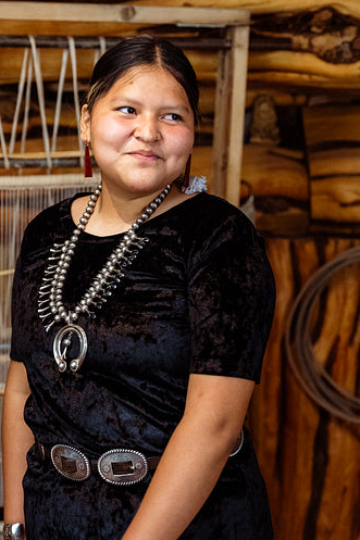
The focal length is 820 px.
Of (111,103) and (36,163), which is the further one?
(36,163)

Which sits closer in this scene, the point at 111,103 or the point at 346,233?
the point at 111,103

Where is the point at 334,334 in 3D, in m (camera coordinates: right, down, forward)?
(0.51, 0.21, 2.70)

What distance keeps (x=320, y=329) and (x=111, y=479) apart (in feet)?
5.16

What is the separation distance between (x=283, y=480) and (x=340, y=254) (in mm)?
781

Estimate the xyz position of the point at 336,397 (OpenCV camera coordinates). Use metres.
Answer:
(0.50, 0.41, 2.62)

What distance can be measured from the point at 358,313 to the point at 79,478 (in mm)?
1634

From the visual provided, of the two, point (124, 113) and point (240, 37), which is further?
point (240, 37)

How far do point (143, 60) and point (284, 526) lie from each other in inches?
75.6

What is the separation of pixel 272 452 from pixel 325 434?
0.19m

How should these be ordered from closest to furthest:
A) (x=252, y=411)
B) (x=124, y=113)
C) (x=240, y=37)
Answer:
(x=124, y=113) < (x=240, y=37) < (x=252, y=411)

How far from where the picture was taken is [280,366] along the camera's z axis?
2674 mm

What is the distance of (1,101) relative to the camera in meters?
2.60

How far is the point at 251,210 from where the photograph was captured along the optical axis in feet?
7.73

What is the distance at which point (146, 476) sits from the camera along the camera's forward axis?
4.01ft

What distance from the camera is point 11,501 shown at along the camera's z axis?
1.46 metres

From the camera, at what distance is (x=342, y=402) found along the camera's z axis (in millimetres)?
2624

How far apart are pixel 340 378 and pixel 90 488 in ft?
5.26

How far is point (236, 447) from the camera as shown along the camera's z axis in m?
1.29

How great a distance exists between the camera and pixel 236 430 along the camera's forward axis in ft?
3.81

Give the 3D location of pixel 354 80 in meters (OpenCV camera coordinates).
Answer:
(0.56, -0.60, 2.65)

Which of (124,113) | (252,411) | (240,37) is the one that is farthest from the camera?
(252,411)

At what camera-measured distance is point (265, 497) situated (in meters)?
1.37
